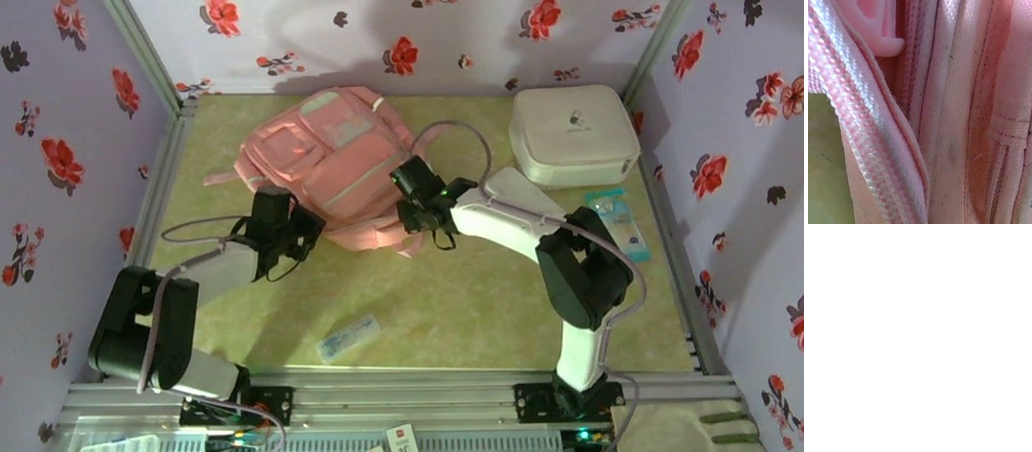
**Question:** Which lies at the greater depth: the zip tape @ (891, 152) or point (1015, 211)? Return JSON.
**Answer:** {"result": "point (1015, 211)"}

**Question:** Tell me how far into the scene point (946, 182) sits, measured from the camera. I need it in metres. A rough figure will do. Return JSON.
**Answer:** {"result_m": 0.10}

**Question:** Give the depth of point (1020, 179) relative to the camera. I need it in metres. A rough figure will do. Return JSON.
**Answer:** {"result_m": 0.10}

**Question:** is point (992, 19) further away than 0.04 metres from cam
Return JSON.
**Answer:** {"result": true}

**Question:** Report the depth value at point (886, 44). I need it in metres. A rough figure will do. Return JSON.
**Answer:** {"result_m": 0.08}

